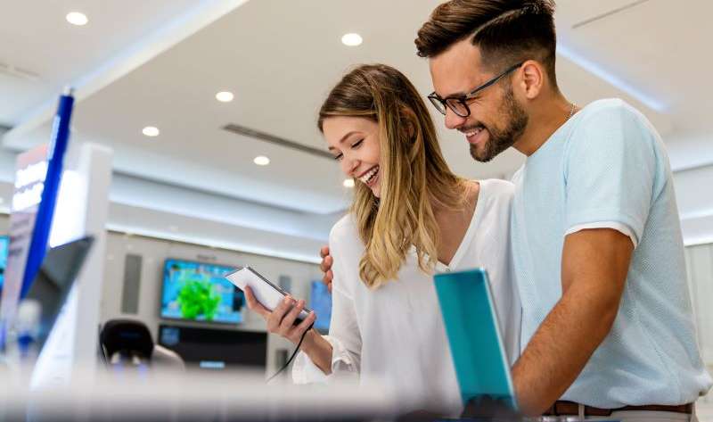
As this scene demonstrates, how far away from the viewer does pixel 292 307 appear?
5.32 ft

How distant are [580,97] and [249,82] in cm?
224

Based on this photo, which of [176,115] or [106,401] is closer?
[106,401]

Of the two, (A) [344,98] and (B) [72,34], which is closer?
(A) [344,98]

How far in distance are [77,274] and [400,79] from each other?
1171mm

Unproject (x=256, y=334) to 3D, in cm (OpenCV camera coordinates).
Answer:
(-108, 133, 795)

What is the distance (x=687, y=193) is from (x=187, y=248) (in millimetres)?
5019

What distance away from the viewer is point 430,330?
5.05 feet

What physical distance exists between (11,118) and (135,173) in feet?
4.60

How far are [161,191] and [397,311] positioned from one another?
252 inches

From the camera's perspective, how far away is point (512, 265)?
150cm

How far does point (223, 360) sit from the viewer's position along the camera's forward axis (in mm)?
7445

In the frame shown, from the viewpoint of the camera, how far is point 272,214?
8.63 m

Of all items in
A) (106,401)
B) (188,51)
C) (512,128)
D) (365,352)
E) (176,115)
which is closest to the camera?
(106,401)

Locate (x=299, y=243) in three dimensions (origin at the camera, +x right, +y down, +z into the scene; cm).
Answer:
(-65, 37, 845)

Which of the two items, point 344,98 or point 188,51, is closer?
point 344,98

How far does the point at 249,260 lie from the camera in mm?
8023

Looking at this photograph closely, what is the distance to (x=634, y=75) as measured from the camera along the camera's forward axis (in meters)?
4.94

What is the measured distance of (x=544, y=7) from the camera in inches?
52.9

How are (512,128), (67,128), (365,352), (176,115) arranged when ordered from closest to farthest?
1. (67,128)
2. (512,128)
3. (365,352)
4. (176,115)

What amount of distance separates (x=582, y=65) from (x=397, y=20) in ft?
4.72

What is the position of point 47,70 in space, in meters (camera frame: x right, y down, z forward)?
(-2.13, -0.97, 5.05)

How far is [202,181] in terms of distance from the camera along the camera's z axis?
7.57 metres
